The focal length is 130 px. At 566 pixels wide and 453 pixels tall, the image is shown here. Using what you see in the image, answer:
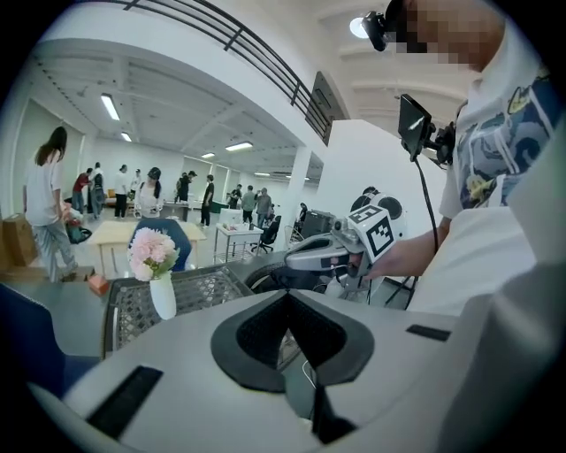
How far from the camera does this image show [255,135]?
3102 mm

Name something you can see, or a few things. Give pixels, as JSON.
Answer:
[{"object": "flowers", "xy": [151, 249]}]

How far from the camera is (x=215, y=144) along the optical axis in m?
3.93

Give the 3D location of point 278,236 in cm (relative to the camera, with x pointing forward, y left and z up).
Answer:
(312.2, 15.8, -27.2)

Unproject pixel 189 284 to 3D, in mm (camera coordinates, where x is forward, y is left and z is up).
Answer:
(544, 466, -291)

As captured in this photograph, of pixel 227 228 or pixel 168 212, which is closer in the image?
pixel 227 228

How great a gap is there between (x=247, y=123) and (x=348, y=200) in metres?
2.96

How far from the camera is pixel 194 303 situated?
0.45 m

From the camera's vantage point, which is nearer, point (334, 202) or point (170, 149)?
point (334, 202)

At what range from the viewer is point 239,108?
1.81 m

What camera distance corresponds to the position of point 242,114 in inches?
83.72

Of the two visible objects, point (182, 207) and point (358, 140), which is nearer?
point (358, 140)

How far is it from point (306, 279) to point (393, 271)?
707mm

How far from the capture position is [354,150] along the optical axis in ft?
9.65

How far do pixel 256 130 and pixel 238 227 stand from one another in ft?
7.87

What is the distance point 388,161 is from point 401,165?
1.109 ft

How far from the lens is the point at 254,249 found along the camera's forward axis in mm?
3408

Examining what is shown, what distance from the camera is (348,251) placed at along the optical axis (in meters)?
0.20
